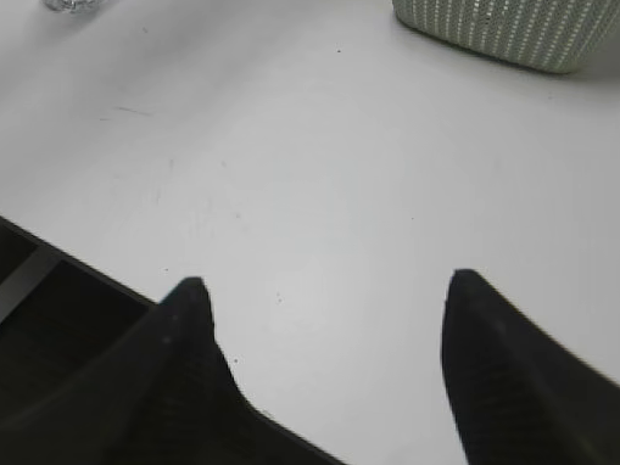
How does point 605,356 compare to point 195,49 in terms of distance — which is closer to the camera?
point 605,356

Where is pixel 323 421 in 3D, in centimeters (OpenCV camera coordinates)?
(0.8, 10.3, 33.3)

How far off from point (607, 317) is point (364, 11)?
33.1 cm

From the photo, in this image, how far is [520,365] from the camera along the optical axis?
0.277 ft

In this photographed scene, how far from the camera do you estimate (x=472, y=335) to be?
0.102 metres

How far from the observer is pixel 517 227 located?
39.6 centimetres

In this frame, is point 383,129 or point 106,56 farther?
point 106,56

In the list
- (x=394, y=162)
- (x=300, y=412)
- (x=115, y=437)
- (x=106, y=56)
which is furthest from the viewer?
(x=106, y=56)

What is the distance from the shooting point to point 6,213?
1.377 feet

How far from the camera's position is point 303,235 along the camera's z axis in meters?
0.399

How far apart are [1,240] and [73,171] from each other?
914mm

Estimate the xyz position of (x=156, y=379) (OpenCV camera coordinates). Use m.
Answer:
(-0.022, 0.021, 0.088)

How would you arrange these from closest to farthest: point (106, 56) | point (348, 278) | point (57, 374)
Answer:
point (348, 278), point (106, 56), point (57, 374)

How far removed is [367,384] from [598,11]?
0.305 meters

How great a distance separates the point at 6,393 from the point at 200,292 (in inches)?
43.69

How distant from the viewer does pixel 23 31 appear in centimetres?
52.6

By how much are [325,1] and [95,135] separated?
24.0cm

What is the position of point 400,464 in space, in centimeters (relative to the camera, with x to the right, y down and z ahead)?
(4.7, 12.0, 31.9)

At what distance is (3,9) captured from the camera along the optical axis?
544mm

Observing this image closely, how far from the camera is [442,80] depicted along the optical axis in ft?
1.568

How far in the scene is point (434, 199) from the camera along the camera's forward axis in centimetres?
41.2

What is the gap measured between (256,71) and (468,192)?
8.00 inches

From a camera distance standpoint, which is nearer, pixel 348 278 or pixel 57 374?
pixel 348 278
